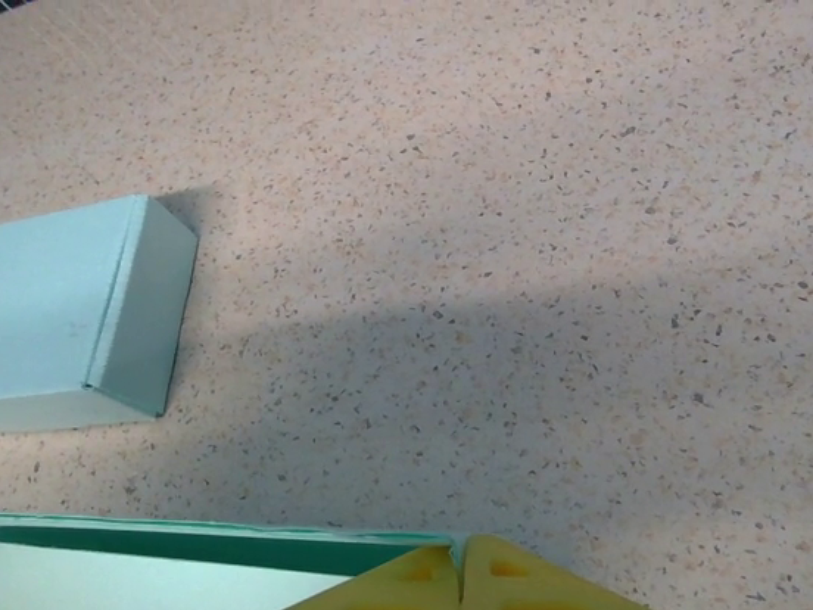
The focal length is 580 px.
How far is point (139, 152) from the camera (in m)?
0.36
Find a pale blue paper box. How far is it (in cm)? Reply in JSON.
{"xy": [83, 286], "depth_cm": 26.8}
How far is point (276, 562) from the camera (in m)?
0.12
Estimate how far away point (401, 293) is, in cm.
26.6
